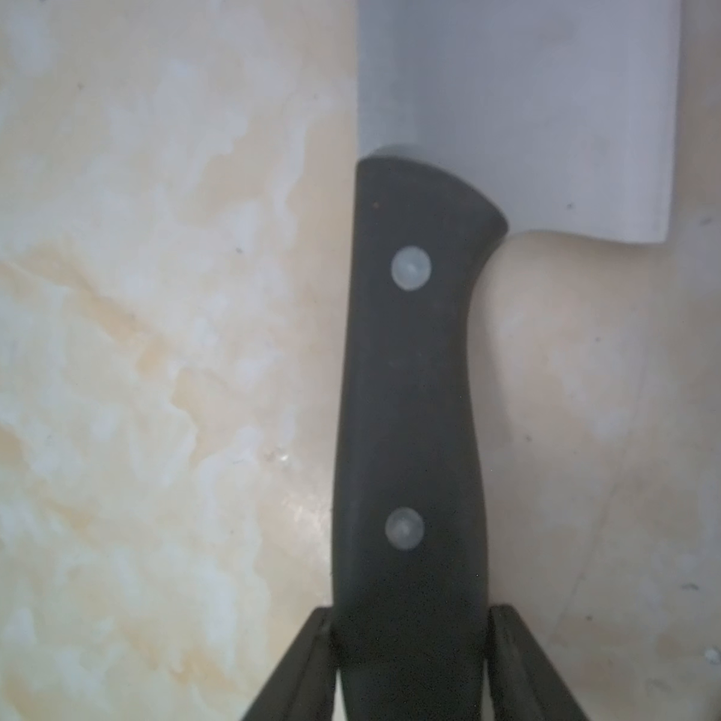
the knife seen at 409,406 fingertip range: 4.7 cm
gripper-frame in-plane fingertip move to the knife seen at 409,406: left: 0.1 cm, up: 4.7 cm
